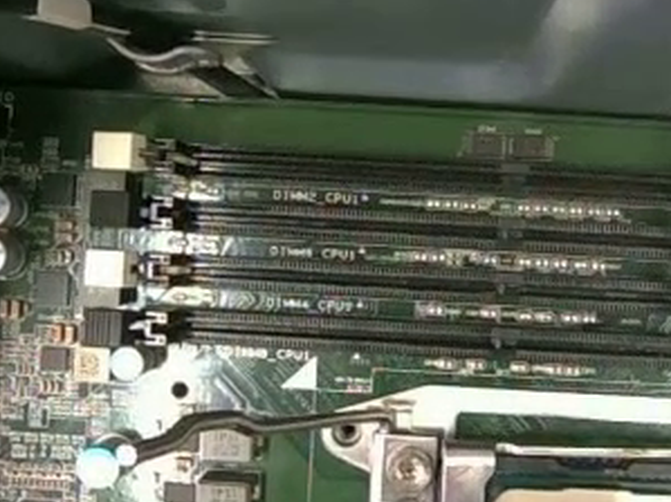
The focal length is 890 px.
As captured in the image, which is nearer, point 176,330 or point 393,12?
point 393,12

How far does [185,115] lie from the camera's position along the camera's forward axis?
6.85 inches

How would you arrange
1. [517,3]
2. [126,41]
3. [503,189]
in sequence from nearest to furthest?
[517,3] < [126,41] < [503,189]

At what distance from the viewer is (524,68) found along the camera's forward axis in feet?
0.480

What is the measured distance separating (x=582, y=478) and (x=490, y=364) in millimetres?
27

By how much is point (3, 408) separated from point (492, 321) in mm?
96

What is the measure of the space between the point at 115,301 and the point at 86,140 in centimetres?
3.6

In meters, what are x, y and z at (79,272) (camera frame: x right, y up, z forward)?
(-0.049, -0.004, 0.177)

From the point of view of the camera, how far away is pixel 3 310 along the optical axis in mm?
177

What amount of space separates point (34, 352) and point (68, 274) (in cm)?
1.7

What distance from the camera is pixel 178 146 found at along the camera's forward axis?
0.167 meters

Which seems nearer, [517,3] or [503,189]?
[517,3]

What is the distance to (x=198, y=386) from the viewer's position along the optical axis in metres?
0.175

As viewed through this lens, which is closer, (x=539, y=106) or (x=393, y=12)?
(x=393, y=12)

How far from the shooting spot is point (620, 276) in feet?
0.544

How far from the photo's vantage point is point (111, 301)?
159 millimetres

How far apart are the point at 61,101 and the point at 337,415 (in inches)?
3.21

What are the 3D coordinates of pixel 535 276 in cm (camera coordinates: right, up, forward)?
(3.8, -0.5, 16.8)

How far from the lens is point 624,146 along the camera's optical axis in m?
0.166

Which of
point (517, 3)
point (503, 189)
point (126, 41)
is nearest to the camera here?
point (517, 3)

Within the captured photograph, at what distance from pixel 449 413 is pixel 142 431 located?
0.060 metres

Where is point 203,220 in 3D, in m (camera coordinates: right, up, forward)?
(-0.025, 0.006, 0.171)

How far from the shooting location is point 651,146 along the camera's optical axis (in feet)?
0.544
